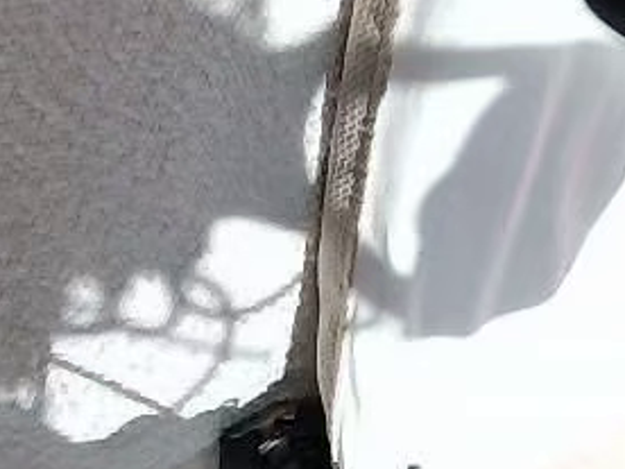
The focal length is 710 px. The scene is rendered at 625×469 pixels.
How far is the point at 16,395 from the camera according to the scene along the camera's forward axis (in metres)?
0.304

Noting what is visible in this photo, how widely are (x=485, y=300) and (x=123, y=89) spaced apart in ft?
0.877

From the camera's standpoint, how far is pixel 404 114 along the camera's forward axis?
1.027 feet

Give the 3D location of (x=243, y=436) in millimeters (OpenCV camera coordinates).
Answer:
(-36, 106, 390)

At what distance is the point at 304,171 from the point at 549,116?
0.130 meters

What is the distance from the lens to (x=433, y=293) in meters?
0.404

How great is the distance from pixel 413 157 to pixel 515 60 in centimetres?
6.5

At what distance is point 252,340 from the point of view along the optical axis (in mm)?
365

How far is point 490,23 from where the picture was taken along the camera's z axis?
30.2 centimetres

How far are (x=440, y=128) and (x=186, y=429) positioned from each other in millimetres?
199

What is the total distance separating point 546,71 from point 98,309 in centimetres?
22.9

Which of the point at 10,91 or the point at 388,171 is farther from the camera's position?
the point at 388,171

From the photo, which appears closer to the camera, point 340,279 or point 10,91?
point 10,91

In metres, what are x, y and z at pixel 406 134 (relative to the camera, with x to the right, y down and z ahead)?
(0.043, -0.046, 0.321)

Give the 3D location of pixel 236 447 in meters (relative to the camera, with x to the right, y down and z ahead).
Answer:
(-0.039, 0.110, 0.385)

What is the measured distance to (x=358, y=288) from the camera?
36.5 centimetres

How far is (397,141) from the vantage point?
321 millimetres

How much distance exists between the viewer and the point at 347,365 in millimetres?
390

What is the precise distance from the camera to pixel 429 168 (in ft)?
1.107

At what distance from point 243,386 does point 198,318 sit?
62 millimetres
